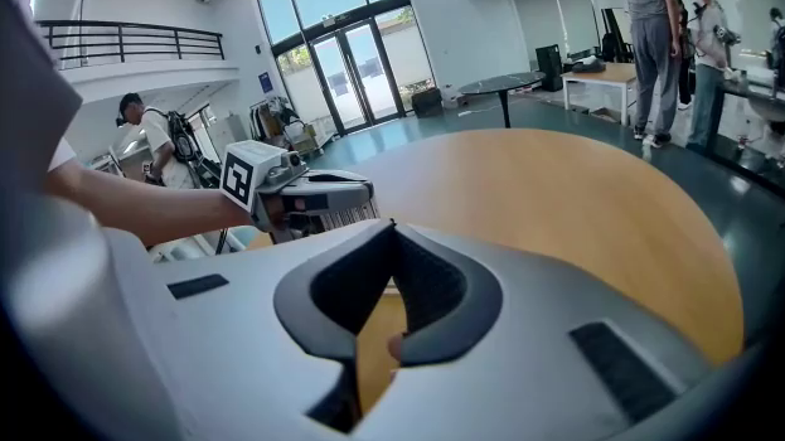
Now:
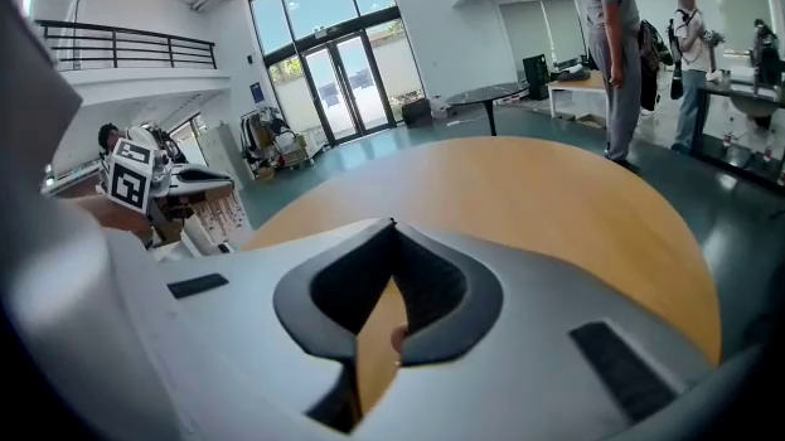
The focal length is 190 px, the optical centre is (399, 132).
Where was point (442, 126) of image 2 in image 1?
[453, 116]
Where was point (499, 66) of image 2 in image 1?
[511, 55]
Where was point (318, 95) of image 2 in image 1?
[327, 84]
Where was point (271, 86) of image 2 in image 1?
[280, 76]
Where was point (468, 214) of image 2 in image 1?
[493, 215]
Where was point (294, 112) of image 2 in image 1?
[303, 102]
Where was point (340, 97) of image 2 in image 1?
[349, 86]
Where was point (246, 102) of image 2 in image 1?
[255, 92]
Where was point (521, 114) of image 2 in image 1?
[534, 105]
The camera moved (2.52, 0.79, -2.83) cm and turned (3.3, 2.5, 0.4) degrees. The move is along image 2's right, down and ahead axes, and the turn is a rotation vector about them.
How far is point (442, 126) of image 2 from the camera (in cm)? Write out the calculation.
In image 1: (453, 116)
Lens distortion: small
Without the rotation = (453, 116) rotated by (-3.3, -2.5, -0.4) degrees = (444, 127)
Parallax in x = 444 - 442 = 2 px, too small to triangulate
Depth: about 320.1 cm
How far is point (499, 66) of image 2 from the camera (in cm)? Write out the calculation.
In image 1: (511, 55)
Lens distortion: too large to triangulate
Depth: about 364.0 cm
